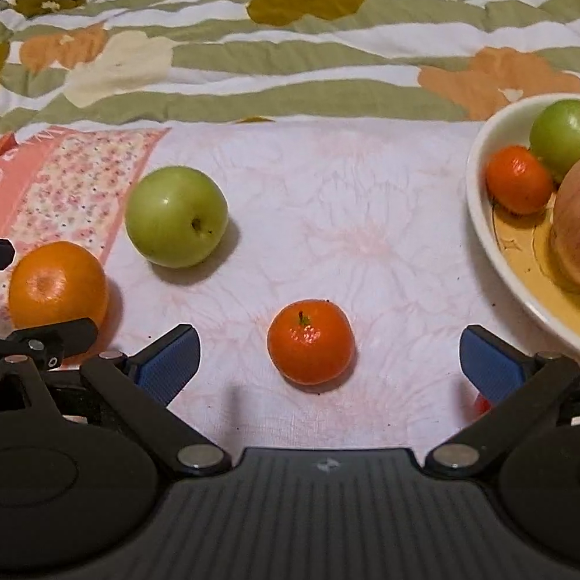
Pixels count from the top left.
How much is the width of the small mandarin at column 312, row 348?
37 millimetres
distance camera the pale floral cloth at column 350, row 248
236 millimetres
Depth comparison between the striped flowered quilt at column 261, row 38 and the white bowl at column 481, row 217: which is farther?
the striped flowered quilt
Could you estimate how far the small mandarin at column 312, row 348 is from the camera?
176 millimetres
Find the depth of the loose green apple at column 176, row 216.
208 millimetres
